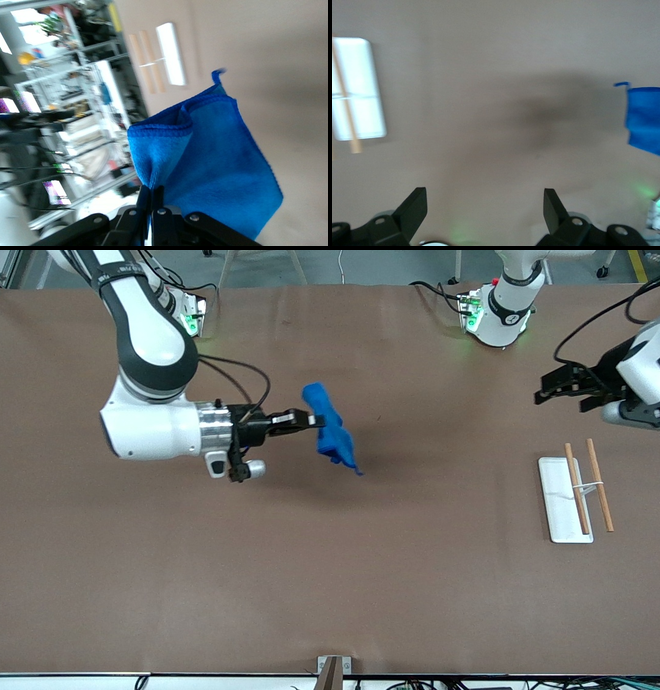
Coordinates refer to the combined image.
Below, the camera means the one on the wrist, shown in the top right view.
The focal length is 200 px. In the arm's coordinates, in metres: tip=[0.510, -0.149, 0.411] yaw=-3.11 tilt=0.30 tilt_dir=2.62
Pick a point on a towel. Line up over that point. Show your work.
Towel: at (643, 118)
Spot straight below the gripper: (455, 112)
Offset right in the picture ≈ 0.396 m
Offset up in the picture ≈ 0.000 m
Picture right, in the arm's axes = (cos(yaw), sin(yaw)) = (cos(-3.11), sin(-3.11)) = (-1.000, -0.032)
Picture up, in the arm's axes = (-sin(yaw), cos(yaw)) = (0.032, -1.000)
Move = offset right * picture right + offset up * picture up = 0.396 * (-1.000, -0.032) + 0.000 * (0.032, -1.000) = (-0.396, -0.013) m
Target = tip + move = (0.510, -0.149) + (-0.396, -0.013) = (0.114, -0.162) m
Length of the move = sqrt((-0.396)^2 + (-0.013)^2) = 0.396 m
Already lined up (within 0.02 m)? 0.396 >= 0.02, so no
